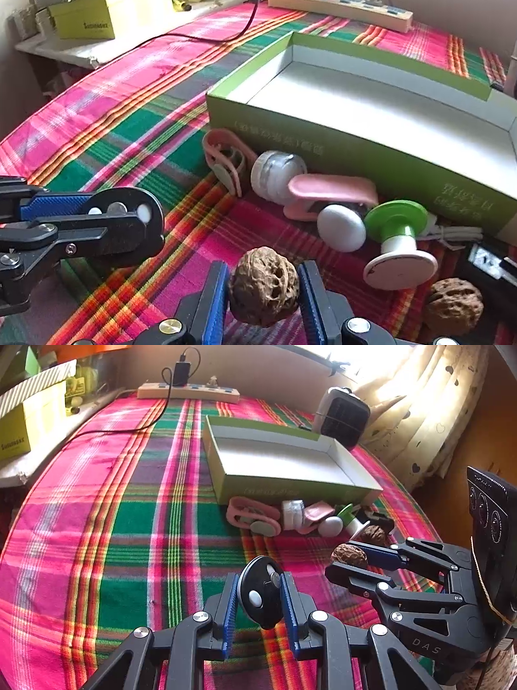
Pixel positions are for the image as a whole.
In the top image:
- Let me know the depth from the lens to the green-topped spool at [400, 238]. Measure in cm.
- 12.1 centimeters.
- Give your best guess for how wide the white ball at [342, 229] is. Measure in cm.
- 2.6 centimeters.
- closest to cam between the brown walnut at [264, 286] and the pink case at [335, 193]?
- The brown walnut.
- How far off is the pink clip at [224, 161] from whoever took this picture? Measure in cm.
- 16.8 centimeters.
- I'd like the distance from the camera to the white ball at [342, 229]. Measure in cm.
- 13.2 centimeters.
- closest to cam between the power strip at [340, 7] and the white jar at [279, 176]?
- The white jar.
